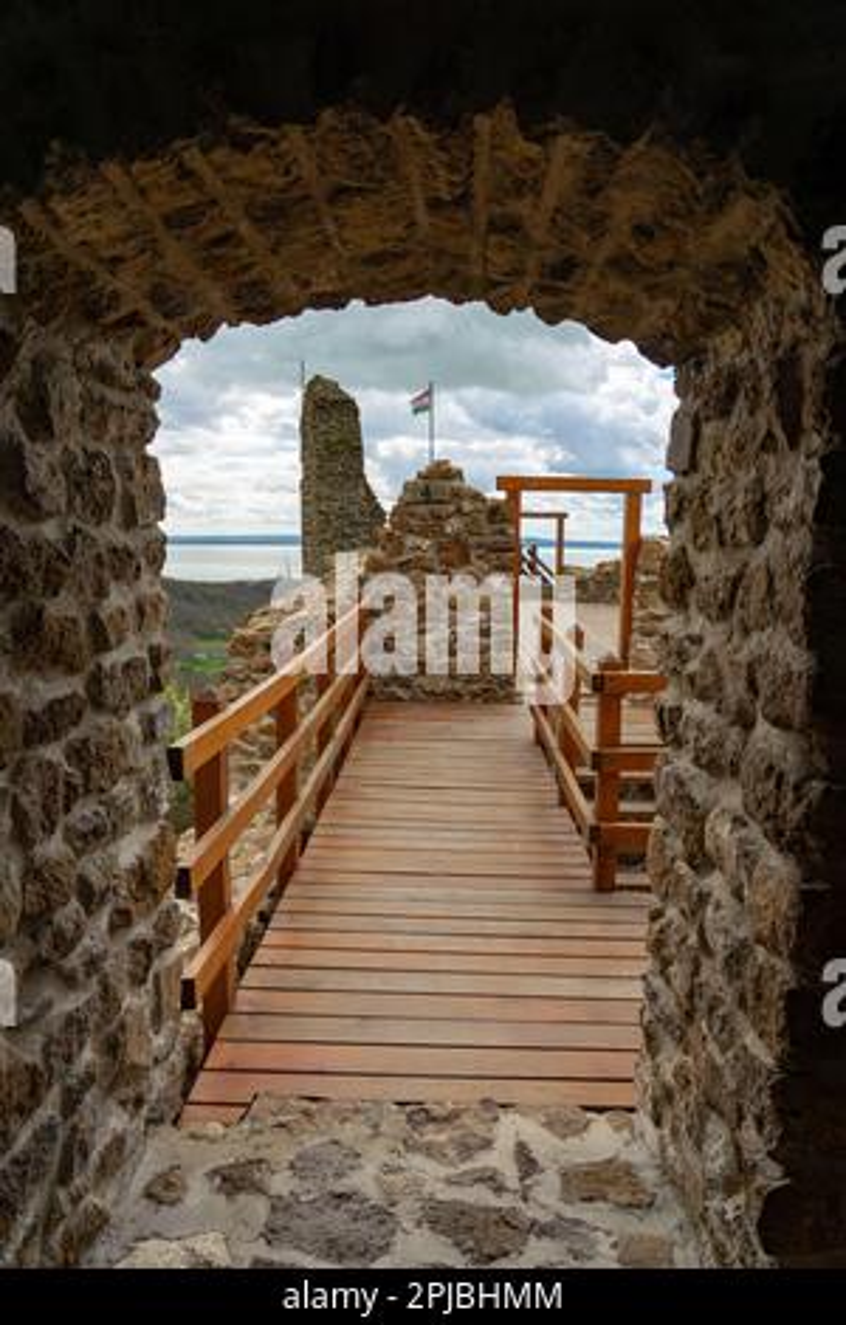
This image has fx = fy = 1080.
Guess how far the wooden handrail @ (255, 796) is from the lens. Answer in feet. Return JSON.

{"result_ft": 14}

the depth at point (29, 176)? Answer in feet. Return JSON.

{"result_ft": 8}

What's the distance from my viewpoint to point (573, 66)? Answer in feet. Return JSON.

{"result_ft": 8}

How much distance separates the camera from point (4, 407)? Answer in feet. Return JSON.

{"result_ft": 9}

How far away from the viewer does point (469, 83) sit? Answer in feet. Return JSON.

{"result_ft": 8}

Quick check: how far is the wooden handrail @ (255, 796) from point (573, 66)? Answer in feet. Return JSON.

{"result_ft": 10}

